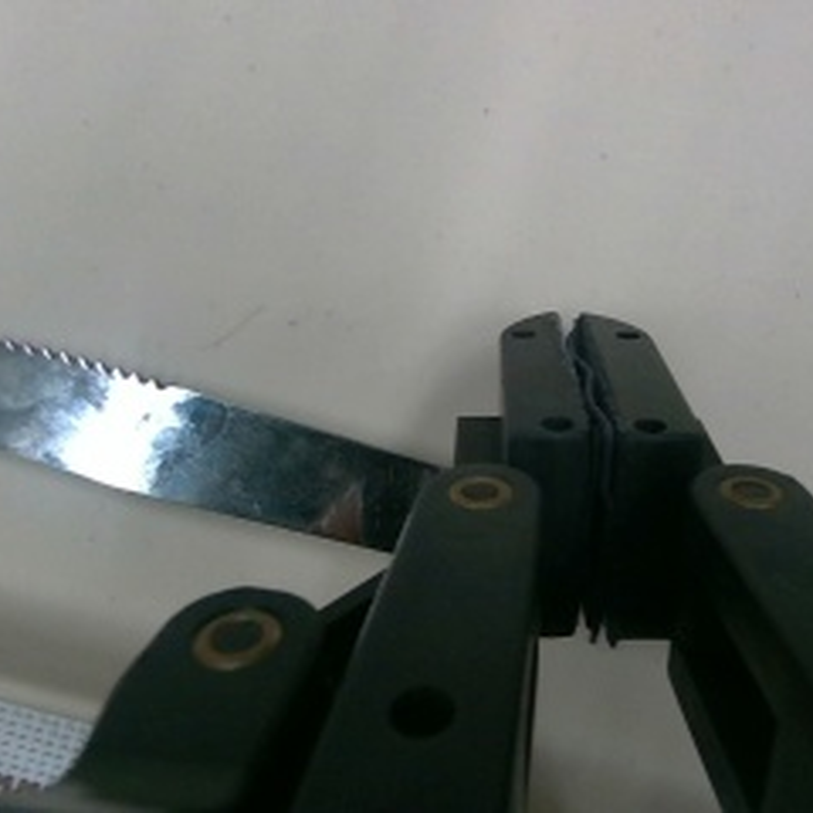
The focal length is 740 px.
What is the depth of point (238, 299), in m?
0.106
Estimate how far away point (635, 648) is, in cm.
11.3
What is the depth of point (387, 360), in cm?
10.9
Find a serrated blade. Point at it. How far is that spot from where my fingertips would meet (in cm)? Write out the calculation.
Where the fingertips would meet: at (551, 374), depth ~ 10.8 cm
Serrated blade: at (116, 428), depth ~ 10.4 cm
Ahead = object depth - fingertip depth = 10.4 - 10.8 = -0.4 cm
Right of the fingertips ~ -6.2 cm
Down from the fingertips ~ 0.8 cm
Total distance = sqrt(ahead**2 + right**2 + down**2) = sqrt((-0.4)**2 + (-6.2)**2 + 0.8**2) = 6.3 cm
